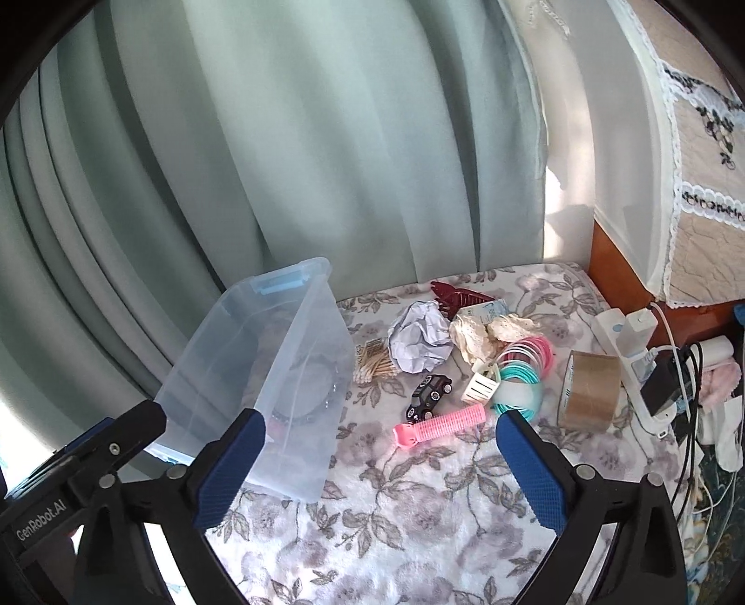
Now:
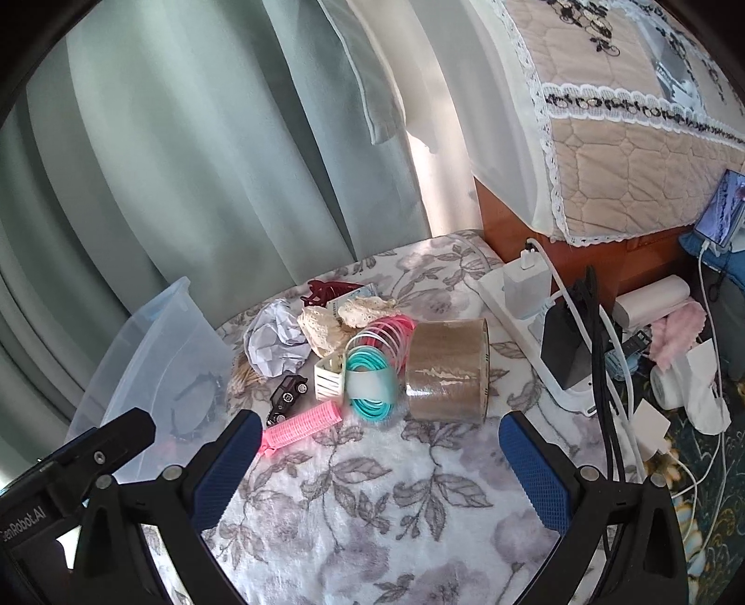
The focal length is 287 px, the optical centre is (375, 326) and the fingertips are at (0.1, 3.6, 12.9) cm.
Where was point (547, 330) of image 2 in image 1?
[654, 373]
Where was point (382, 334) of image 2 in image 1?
[532, 353]
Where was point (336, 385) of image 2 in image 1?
[490, 391]
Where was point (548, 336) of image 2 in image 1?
[653, 377]
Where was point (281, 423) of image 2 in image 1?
[430, 419]
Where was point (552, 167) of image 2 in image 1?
[672, 247]
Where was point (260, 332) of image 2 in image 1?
[408, 330]
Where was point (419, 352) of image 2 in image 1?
[576, 376]
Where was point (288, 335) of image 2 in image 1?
[437, 337]
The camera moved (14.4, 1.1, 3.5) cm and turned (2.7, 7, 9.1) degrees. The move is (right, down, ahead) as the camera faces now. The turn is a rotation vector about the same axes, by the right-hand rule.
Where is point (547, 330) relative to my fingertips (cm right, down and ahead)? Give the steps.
In image 1: (654, 373)
Lens distortion: too large to triangulate
Estimated depth ≈ 18.7 cm
Right of the camera ≈ 12.8 cm
Down from the camera ≈ 0.3 cm
Offset = (right, down, depth) - fingertips = (12.8, 0.3, 18.7) - (0.1, 3.6, 12.9) = (12.7, -3.3, 5.8) cm
Is that point where the fingertips would close? no
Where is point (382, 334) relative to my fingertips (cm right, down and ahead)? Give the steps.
In image 1: (532, 353)
Lens distortion: too large to triangulate
Estimated depth ≈ 29.1 cm
Right of the camera = (x - centre x) × depth / focal length = (382 - 375) × 29.1 / 287 = 0.7 cm
Down from the camera = (y - centre y) × depth / focal length = (334 - 326) × 29.1 / 287 = 0.8 cm
Offset = (right, down, depth) - fingertips = (0.7, 0.8, 29.1) - (0.1, 3.6, 12.9) = (0.6, -2.8, 16.2) cm
Is that point where the fingertips would close? no
